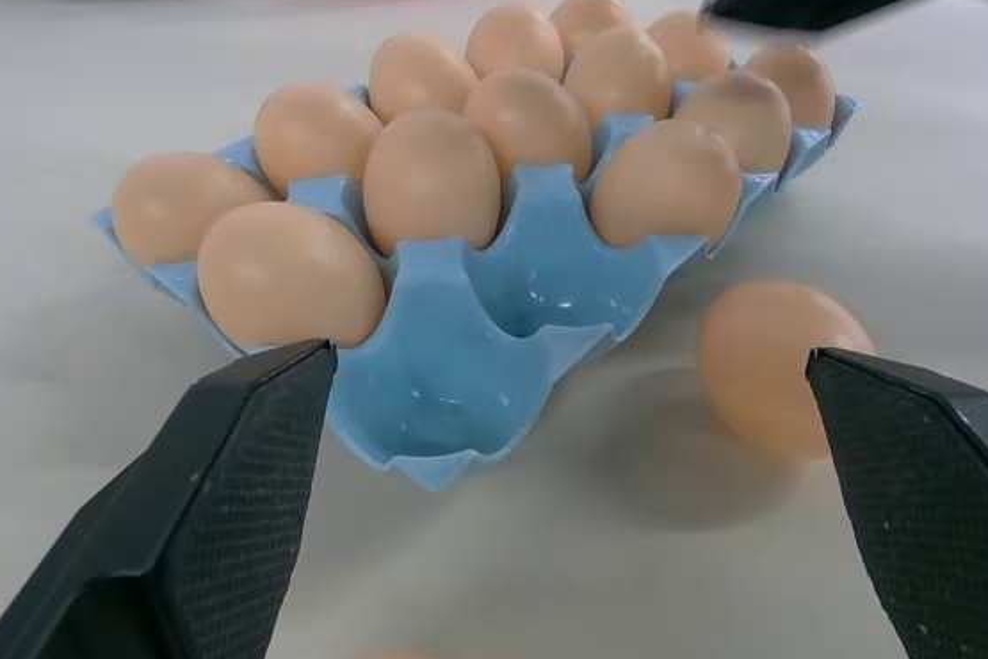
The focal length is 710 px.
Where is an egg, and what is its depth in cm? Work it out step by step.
Location: (761, 330)
Edges: (742, 439), (809, 287)
Span in the image = √((809 - 742)² + (439 - 287)²) = 166 px
Real span ≈ 3.9 cm
Distance = focal length × real span / span in the image = 710 × 3.9 / 166 = 16.7 cm
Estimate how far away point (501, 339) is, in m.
0.160
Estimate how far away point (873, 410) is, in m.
0.086
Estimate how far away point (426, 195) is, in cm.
18.0
